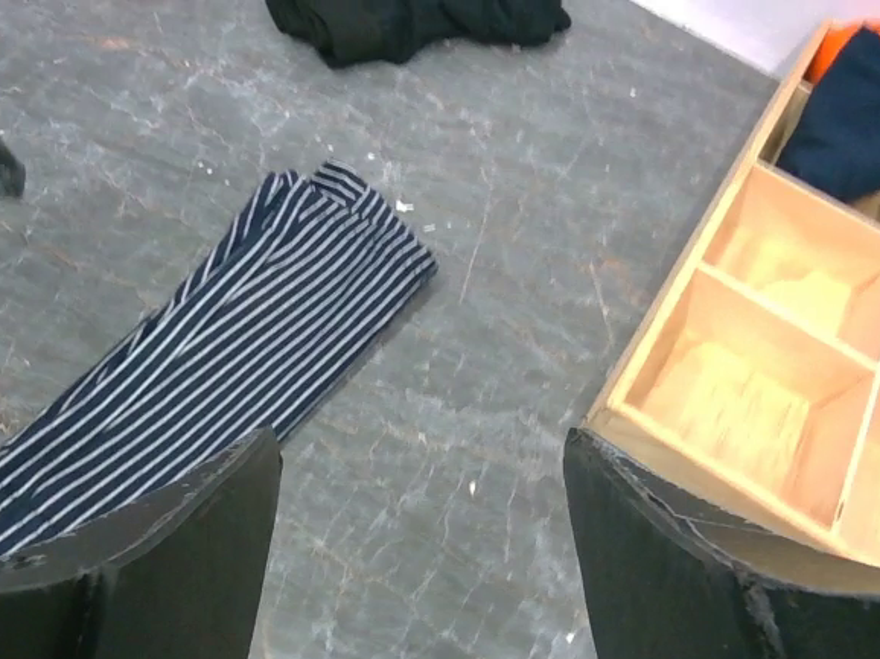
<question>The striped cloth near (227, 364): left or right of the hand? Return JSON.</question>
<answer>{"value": "left"}</answer>
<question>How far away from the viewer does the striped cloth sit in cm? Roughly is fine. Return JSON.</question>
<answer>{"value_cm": 31}</answer>
